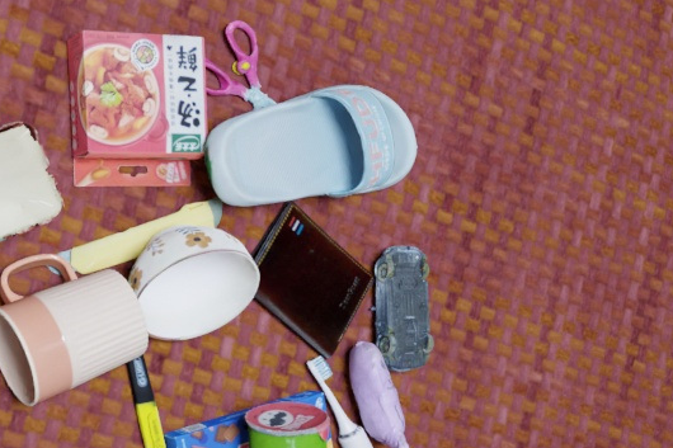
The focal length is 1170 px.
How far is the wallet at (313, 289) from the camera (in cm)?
108.3
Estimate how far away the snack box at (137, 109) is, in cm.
99.6
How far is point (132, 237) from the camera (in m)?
0.999
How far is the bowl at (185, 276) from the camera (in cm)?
99.2
